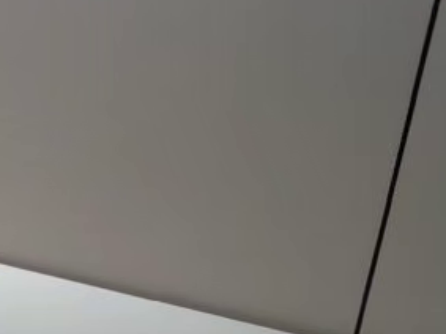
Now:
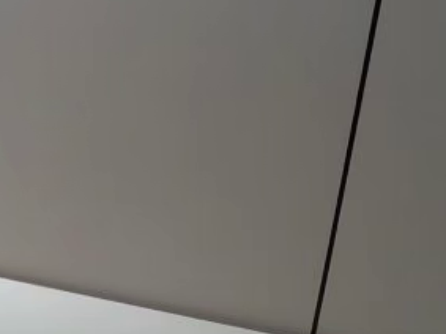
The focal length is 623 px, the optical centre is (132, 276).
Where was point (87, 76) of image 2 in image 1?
[126, 68]
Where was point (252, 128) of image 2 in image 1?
[299, 124]
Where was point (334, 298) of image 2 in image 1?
[380, 303]
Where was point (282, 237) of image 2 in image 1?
[327, 238]
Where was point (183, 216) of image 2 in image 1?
[223, 214]
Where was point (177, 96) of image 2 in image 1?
[220, 90]
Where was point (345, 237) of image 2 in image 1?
[394, 239]
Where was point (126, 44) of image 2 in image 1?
[168, 35]
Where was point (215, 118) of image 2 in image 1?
[259, 113]
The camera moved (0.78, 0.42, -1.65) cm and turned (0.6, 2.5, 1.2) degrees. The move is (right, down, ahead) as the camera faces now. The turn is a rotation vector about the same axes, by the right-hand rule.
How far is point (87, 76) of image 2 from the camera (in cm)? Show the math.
In image 1: (126, 68)
Lens distortion: small
Without the rotation = (126, 68) rotated by (-0.6, -2.5, -1.2) degrees = (95, 75)
Shift in x = 95 − 87 = 8 px, too small to triangulate
Estimated depth ≈ 52.2 cm
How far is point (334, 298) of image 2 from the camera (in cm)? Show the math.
In image 1: (380, 303)
Lens distortion: small
Without the rotation = (380, 303) rotated by (-0.6, -2.5, -1.2) degrees = (350, 304)
Shift in x = 350 − 334 = 16 px
Pixels from centre = 350 − 132 = 218 px
Depth = (focal length × move right − pixels from centre × move ahead) ÷ shift = (623 × 0.78 − 218 × (-1.65)) ÷ 16 = (485.94 − (-359.7)) ÷ 16 = 845.64 ÷ 16 = 52.9 cm
